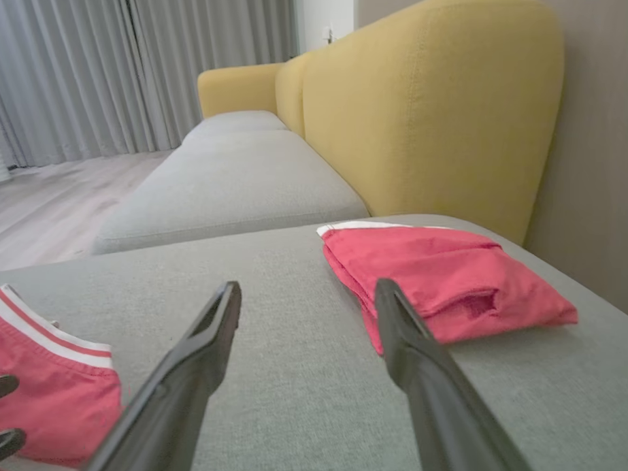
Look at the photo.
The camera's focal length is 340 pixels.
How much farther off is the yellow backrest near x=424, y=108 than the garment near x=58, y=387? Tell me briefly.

It's 392 millimeters farther away.

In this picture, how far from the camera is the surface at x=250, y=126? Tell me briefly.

Looks like 1733 millimeters.

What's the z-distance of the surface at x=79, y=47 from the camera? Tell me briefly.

About 3059 millimeters from the camera.

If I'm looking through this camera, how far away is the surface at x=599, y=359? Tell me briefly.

Roughly 237 millimeters.

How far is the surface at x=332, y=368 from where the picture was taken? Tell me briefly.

Approximately 231 millimeters.

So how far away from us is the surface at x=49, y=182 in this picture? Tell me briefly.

Around 2542 millimeters.

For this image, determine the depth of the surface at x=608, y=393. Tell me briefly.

The surface at x=608, y=393 sits about 211 millimeters away.

